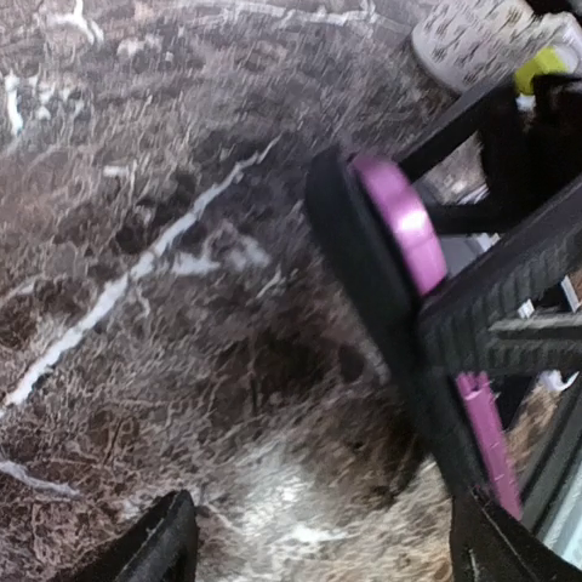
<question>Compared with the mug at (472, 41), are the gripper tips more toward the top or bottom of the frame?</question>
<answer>The gripper tips are closer to the bottom edge than the mug at (472, 41).</answer>
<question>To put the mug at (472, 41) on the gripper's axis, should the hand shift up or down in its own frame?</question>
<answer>It's up in the gripper's frame.</answer>
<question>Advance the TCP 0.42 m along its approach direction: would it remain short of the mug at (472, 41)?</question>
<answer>nope</answer>
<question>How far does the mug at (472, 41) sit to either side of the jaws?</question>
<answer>Around 0.115 m to the right.</answer>
